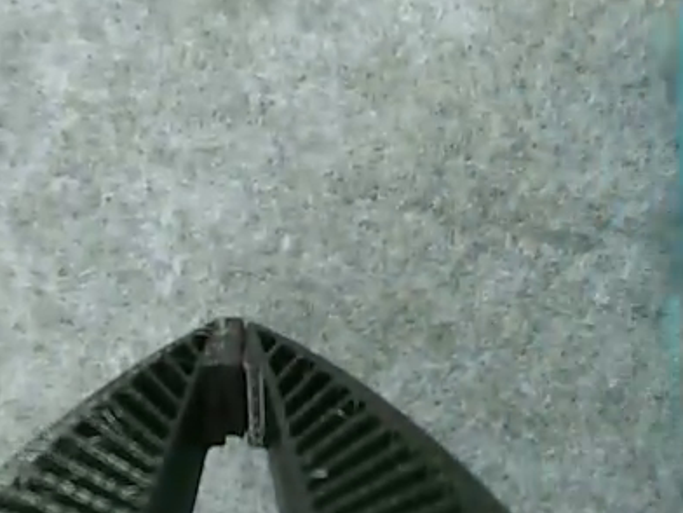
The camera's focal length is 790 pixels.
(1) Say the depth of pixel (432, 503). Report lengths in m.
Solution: approx. 0.090 m
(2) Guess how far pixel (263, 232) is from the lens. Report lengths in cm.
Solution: approx. 14.0 cm
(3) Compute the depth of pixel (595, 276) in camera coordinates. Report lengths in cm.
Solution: approx. 15.1 cm
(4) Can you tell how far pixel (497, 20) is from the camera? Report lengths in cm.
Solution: approx. 14.7 cm
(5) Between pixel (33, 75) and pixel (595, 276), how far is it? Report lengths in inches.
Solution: approx. 4.2 in
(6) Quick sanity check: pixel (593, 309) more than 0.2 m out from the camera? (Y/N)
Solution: N
